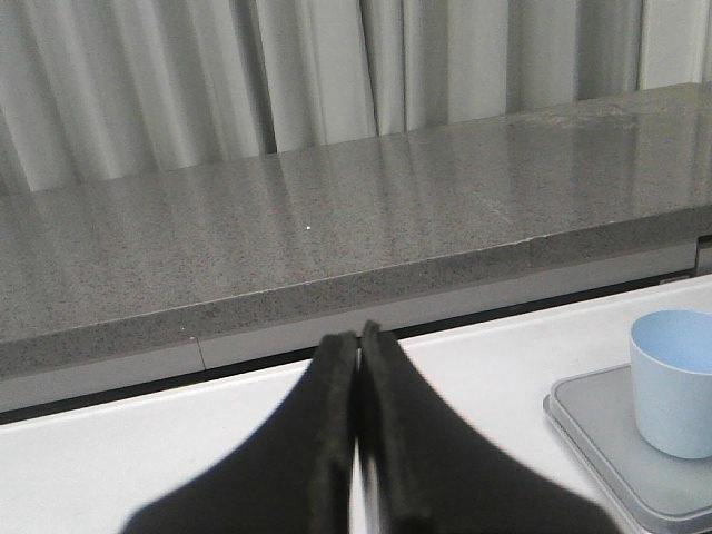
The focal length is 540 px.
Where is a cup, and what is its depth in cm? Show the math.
Location: (671, 339)
Opposite edges: (670, 310), (670, 454)
Size in the image = 454 - 310 = 144 px
True size: about 10.0 cm
Depth = focal length * true size / size in the image = 540 * 10.0 / 144 = 37.5 cm
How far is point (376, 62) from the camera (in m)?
1.134
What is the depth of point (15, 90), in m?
1.014
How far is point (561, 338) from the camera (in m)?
0.587
